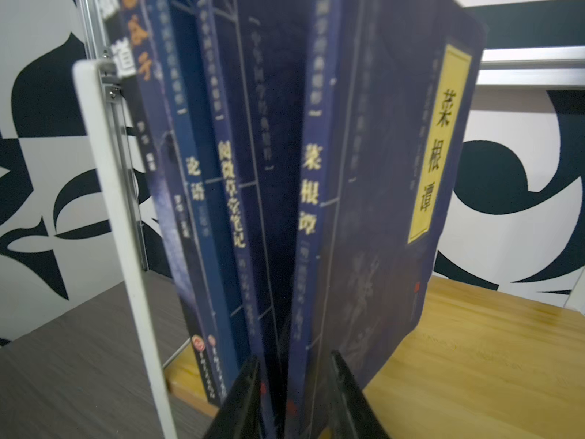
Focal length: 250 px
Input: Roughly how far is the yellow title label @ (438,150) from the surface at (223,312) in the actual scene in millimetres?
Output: 132 mm
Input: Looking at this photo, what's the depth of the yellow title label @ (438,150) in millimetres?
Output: 133 mm
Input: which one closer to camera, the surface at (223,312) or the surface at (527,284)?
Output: The surface at (223,312)
